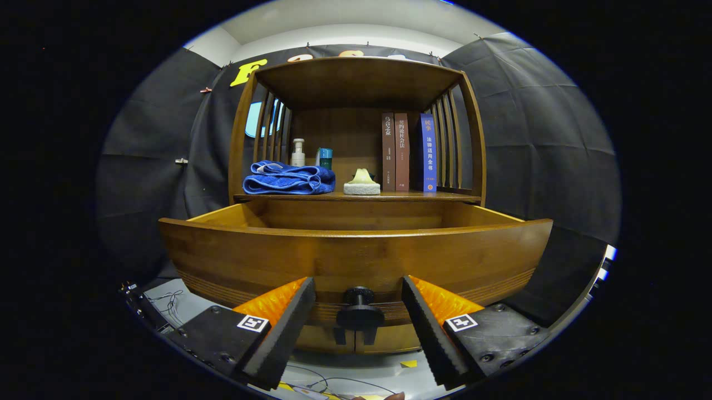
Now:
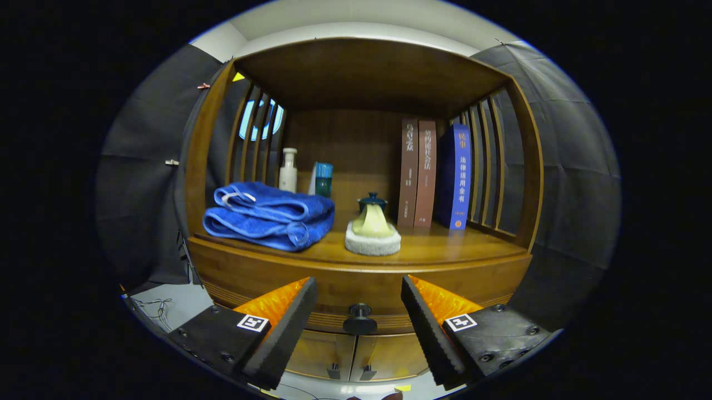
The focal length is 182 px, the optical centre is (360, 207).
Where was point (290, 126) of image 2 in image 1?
[295, 123]
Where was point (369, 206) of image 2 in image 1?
[358, 170]
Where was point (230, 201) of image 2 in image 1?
[264, 169]
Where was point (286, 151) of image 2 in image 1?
[295, 141]
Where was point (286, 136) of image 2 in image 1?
[292, 131]
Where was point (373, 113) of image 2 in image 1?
[361, 109]
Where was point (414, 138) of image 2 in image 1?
[391, 126]
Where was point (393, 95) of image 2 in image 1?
[375, 95]
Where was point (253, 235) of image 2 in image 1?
[283, 187]
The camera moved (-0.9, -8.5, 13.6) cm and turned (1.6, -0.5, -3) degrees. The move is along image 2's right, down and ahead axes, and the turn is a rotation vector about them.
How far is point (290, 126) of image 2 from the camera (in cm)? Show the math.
In image 1: (295, 123)
Lens distortion: too large to triangulate
Depth by eye: about 51.9 cm
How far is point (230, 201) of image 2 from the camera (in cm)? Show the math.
In image 1: (264, 169)
Lens distortion: too large to triangulate
Depth by eye: about 22.4 cm
